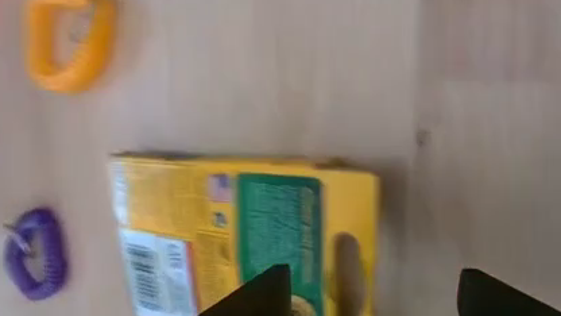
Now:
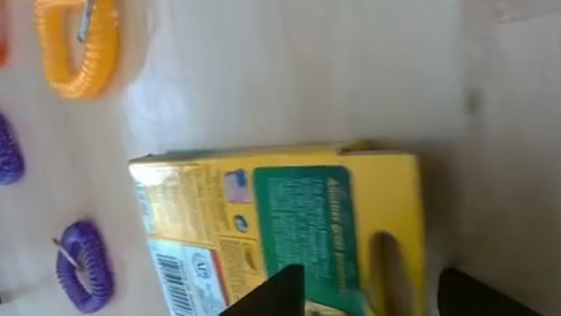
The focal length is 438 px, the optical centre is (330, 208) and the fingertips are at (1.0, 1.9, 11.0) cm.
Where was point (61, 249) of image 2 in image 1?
[14, 235]
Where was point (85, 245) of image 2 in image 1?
[44, 231]
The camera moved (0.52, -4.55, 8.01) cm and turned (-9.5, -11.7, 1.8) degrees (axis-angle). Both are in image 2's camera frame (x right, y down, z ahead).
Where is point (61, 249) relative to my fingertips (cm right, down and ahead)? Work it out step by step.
In image 1: (14, 235)
Lens distortion: small
With the camera's turn undone = (14, 235) rotated by (9.5, 11.7, -1.8) degrees = (133, 171)
Disparity in y = 171 - 249 = -78 px
Pixels from centre = 171 - 208 = -37 px
Depth = (focal length * move down - pixels from centre * move ahead) / disparity = (438 * (-4.55) - (-37) * 8.01) / (-78) = (-1992.9 - (-296.37)) / (-78) = -1696.53 / (-78) = 21.8 cm
Right of the camera: about -13.6 cm
Down from the camera: about 2.1 cm
From the fingertips = (right, down, depth) - fingertips = (-13.6, 2.1, 21.8) - (1.0, 1.9, 11.0) = (-14.6, 0.2, 10.8) cm
Between the fingers? no
